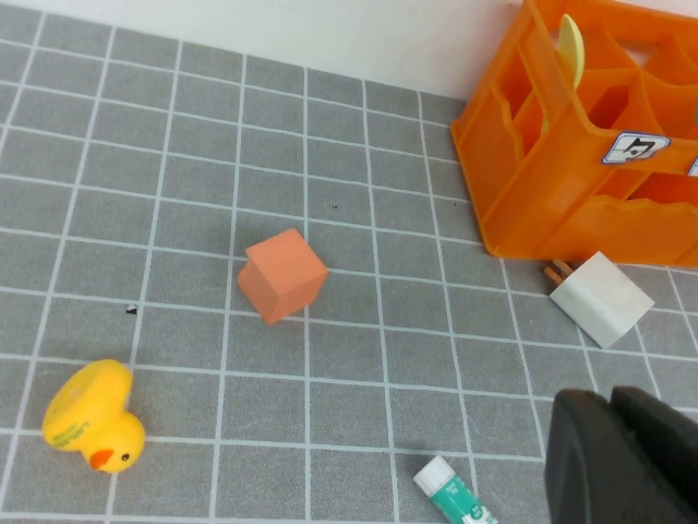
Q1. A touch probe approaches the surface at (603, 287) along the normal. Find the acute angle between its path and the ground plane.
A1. Approx. 84 degrees.

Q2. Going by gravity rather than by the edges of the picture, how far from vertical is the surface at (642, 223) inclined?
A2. Approx. 3 degrees.

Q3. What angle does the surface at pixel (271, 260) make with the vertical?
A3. Approx. 88 degrees.

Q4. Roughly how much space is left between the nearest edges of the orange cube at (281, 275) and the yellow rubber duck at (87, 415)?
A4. Approx. 90 mm.

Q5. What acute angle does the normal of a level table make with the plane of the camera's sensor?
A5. Approx. 52 degrees.

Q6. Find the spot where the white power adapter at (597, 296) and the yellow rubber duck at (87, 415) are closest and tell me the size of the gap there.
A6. Approx. 286 mm.

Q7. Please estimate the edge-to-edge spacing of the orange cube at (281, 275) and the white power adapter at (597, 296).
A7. Approx. 172 mm.

